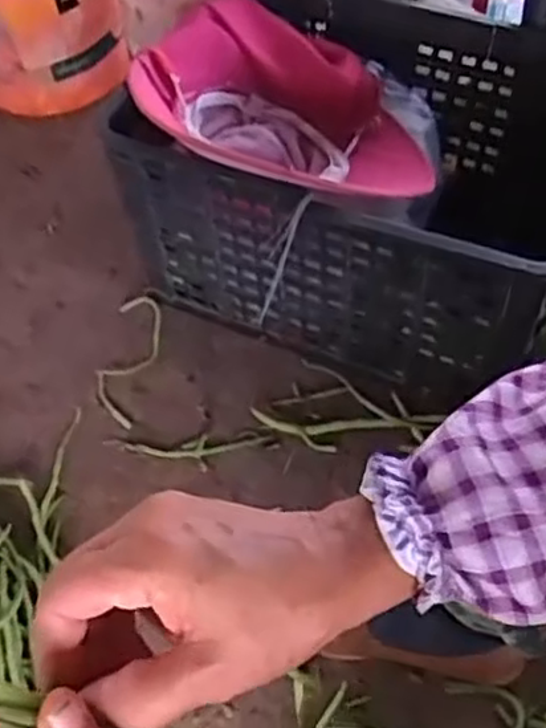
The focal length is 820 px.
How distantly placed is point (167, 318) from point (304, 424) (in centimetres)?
23.1

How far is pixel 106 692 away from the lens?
0.952 feet

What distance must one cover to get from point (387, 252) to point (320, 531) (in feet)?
1.658

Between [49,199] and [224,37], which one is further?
[49,199]

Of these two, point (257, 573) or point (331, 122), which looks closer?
point (257, 573)

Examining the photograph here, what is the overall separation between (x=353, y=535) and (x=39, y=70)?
3.608 feet

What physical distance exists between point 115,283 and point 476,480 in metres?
0.822

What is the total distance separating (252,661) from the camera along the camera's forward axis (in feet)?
0.949

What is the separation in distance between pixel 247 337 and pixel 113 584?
2.385ft

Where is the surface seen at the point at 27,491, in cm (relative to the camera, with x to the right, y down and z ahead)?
(-26.4, 13.6, 89.0)

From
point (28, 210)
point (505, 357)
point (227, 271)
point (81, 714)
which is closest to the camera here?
point (81, 714)

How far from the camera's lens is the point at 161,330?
3.380ft

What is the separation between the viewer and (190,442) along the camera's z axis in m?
0.922

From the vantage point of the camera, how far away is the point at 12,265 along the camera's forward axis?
1133 mm

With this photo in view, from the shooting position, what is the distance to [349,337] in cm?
93.5

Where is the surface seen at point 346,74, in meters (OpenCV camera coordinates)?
(0.085, -0.335, 0.951)

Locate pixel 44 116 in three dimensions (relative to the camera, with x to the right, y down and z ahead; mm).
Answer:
(-356, -386, 1287)

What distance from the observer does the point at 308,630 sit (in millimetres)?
294

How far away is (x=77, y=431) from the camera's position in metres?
0.963

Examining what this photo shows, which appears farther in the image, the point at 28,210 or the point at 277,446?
the point at 28,210

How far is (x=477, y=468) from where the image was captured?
31.4 cm

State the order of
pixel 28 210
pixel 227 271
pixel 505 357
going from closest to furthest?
pixel 505 357
pixel 227 271
pixel 28 210

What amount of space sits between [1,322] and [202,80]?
1.323 ft
